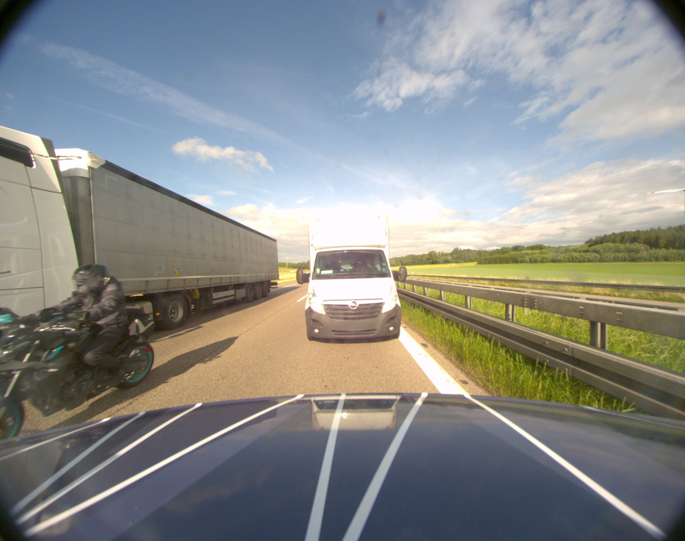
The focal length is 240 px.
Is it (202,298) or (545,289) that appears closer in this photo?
(202,298)

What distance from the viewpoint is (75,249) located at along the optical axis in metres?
4.47

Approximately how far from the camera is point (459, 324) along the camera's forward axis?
4.66m

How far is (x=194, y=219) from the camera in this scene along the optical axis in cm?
795

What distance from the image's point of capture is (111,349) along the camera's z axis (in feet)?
9.15

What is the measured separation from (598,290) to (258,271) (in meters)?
21.1

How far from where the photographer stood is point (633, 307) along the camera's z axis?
417 inches

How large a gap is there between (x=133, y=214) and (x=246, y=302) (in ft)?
23.8

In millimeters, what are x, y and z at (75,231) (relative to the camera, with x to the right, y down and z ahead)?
(-5014, -783, 4496)

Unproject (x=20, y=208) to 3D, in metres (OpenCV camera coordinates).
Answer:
(-4.94, -0.99, 3.67)

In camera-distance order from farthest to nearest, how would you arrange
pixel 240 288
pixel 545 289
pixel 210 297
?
1. pixel 545 289
2. pixel 240 288
3. pixel 210 297

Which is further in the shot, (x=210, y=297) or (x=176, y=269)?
(x=210, y=297)

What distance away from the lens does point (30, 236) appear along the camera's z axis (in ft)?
12.4

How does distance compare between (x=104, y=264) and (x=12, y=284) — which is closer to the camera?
(x=12, y=284)

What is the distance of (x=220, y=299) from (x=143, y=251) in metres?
3.97

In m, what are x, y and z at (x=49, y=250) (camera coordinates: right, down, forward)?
(-4.90, -0.38, 4.00)

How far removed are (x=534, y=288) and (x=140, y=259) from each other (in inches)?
1000

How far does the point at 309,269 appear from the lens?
6.94m

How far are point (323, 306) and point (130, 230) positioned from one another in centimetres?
483

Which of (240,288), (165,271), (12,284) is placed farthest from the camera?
(240,288)

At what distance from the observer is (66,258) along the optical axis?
4224mm

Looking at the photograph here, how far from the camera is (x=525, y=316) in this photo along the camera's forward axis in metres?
3.14

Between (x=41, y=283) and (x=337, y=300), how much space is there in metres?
4.85
